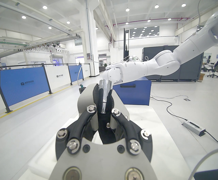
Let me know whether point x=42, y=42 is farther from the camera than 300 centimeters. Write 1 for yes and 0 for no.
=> 1
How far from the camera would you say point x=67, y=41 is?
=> Around 668.6 centimeters.
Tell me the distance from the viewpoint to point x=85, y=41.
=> Around 539.3 centimeters.
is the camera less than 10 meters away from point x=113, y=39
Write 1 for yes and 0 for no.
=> 1
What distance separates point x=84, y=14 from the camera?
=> Around 455.5 centimeters.
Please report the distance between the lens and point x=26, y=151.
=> Around 94.9 centimeters.
